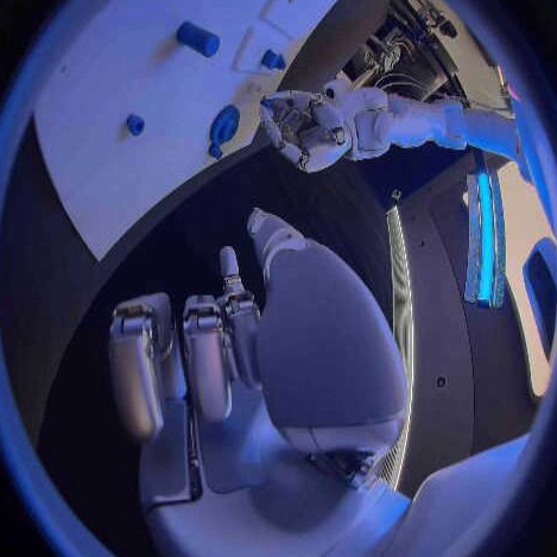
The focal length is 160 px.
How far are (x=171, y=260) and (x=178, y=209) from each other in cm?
8.5

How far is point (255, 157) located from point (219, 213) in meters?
0.224

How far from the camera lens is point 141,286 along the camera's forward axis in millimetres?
221

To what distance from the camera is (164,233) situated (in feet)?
0.836

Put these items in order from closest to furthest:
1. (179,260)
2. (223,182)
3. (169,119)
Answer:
(169,119)
(179,260)
(223,182)

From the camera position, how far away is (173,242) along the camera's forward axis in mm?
269

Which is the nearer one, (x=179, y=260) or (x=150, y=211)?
(x=150, y=211)

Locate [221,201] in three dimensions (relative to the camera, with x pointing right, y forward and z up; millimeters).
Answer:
(-137, 355, 149)

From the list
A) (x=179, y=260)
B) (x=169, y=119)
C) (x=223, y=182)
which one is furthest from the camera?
(x=223, y=182)

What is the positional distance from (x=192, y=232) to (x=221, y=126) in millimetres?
175

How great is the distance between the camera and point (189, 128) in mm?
161

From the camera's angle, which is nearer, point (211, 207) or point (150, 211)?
point (150, 211)

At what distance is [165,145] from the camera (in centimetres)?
14.5

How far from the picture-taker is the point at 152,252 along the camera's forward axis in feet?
0.779

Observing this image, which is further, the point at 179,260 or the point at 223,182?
the point at 223,182

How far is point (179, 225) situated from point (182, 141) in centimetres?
14.5

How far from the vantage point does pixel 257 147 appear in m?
0.458

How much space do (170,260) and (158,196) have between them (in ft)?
0.337

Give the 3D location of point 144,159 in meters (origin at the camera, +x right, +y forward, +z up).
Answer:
(-0.155, 0.127, 0.111)

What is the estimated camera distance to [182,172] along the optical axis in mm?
213

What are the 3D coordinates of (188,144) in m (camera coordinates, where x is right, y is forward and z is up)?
(-0.131, 0.181, 0.157)

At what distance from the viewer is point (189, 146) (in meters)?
0.186

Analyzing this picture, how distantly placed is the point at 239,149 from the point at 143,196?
0.258 metres
